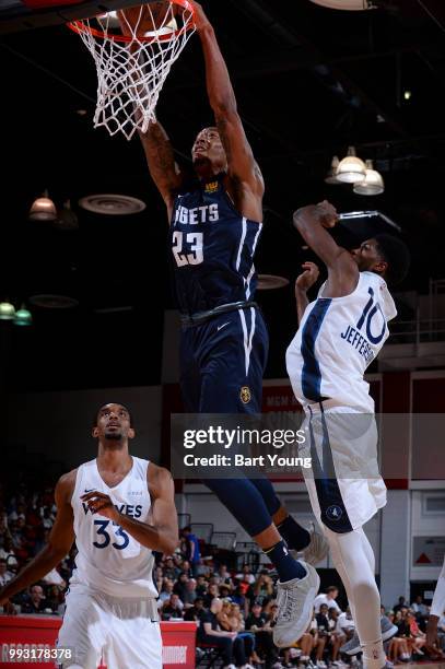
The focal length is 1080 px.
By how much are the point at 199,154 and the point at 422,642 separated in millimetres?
14894

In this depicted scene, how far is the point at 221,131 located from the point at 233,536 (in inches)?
799

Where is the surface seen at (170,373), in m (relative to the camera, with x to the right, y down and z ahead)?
(-1.32, 0.98, 27.05)

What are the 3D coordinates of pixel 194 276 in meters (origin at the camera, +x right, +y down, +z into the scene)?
(-0.14, -0.30, 5.45)

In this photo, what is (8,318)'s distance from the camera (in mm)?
22812

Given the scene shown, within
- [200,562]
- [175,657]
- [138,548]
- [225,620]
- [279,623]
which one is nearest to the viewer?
[279,623]

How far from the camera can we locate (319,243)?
5996mm

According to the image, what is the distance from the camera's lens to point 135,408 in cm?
2734

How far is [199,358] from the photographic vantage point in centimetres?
537

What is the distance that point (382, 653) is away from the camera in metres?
5.75

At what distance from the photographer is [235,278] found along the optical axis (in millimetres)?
5438

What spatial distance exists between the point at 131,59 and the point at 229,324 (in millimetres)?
1752

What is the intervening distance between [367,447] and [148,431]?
21.2m

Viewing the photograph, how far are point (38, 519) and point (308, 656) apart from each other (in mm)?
6974

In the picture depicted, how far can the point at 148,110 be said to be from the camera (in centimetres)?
576

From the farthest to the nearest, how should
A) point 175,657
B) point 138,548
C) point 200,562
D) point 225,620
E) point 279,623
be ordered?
point 200,562 > point 225,620 > point 175,657 > point 138,548 > point 279,623

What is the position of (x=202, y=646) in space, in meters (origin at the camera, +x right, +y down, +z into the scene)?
(-0.28, 4.49, 15.45)

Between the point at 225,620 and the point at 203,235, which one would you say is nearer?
the point at 203,235

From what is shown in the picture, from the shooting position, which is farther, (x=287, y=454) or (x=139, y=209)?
(x=287, y=454)

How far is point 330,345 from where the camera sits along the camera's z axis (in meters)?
5.99

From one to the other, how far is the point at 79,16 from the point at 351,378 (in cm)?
263

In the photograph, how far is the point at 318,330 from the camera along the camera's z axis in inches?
237

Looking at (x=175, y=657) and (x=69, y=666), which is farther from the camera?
(x=175, y=657)
